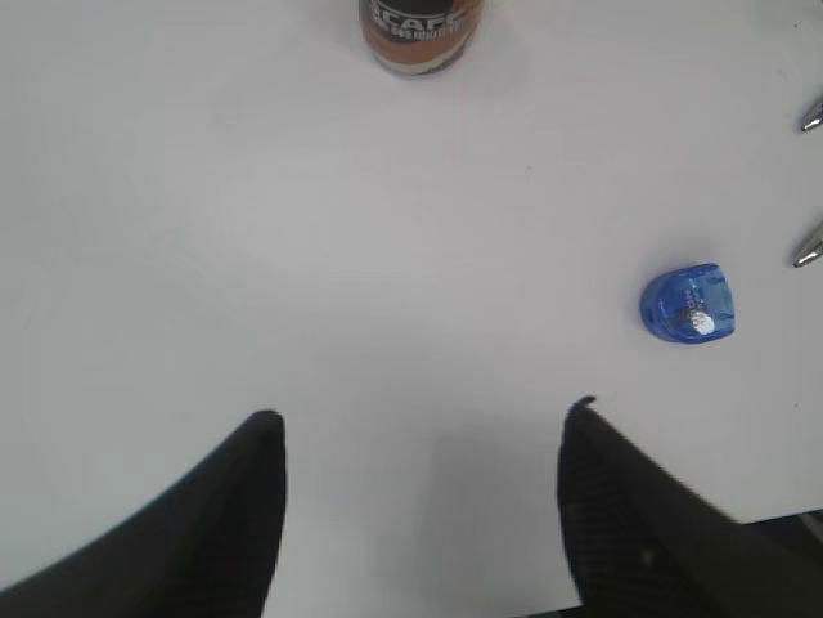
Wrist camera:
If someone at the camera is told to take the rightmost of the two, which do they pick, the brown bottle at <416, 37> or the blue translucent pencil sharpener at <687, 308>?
the blue translucent pencil sharpener
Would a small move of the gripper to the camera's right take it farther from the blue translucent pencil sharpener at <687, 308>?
no
